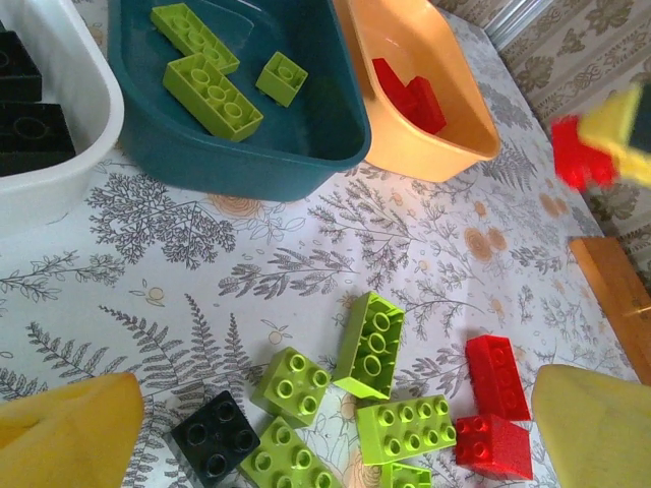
Query: If the lime-green lego at (371, 338) and the lime-green brick at (175, 20) were swept rightward together in the camera's view, which of the lime-green lego at (371, 338) or the lime-green brick at (175, 20) would be at the back, liable to be bumped from behind?
Result: The lime-green brick
Query: Suppose the lime-green brick at (175, 20) was accidentally set down in the lime-green lego at (371, 338)'s spot. To return it, should it go right or left in this view?
Result: Left
